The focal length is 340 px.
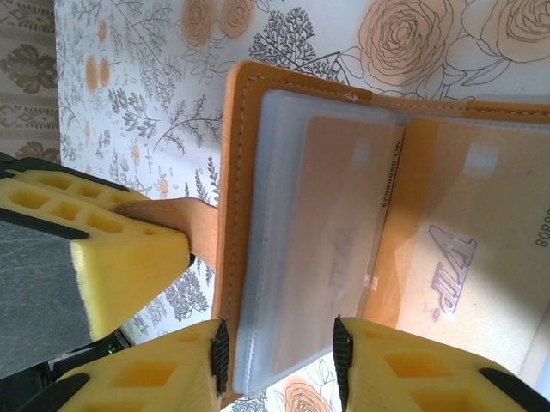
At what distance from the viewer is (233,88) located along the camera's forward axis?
7.7 cm

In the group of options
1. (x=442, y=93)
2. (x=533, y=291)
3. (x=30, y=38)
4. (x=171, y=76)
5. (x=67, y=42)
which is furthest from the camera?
(x=30, y=38)

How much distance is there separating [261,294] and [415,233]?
0.063m

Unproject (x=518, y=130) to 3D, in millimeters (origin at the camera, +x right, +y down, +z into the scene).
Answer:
(71, -22, 98)

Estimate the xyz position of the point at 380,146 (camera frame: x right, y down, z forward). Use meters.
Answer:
(0.034, -0.020, 0.111)

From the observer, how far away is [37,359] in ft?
0.334

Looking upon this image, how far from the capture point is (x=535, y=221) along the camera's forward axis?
9.6 centimetres

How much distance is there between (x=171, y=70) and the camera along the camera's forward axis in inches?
9.73

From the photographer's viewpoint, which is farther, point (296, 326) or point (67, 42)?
point (67, 42)

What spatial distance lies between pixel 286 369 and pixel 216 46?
7.24 inches

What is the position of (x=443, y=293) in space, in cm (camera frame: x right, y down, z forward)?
(5.8, 3.1, 11.7)

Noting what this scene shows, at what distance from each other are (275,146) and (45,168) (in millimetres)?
97

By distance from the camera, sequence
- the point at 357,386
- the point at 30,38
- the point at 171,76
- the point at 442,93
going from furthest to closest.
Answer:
the point at 30,38
the point at 171,76
the point at 442,93
the point at 357,386

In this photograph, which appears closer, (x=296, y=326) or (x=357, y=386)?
(x=357, y=386)

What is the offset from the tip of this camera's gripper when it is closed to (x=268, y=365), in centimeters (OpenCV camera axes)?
(-0.4, 1.4, 1.0)

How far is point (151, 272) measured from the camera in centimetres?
11.0

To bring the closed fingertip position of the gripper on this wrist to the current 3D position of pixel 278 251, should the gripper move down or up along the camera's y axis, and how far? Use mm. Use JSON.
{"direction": "up", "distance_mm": 23}

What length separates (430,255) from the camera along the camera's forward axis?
0.119 metres

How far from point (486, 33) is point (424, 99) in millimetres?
27

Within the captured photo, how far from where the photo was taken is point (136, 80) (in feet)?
0.954

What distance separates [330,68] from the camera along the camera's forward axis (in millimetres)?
151

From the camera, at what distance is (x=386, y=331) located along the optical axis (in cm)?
7.8

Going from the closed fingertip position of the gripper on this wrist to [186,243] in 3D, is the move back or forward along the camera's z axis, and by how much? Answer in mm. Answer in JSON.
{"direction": "forward", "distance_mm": 28}

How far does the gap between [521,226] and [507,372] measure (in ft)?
0.177

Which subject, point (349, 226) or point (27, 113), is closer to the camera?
point (349, 226)

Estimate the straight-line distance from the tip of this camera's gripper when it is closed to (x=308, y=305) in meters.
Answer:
0.019

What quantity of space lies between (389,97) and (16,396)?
387 mm
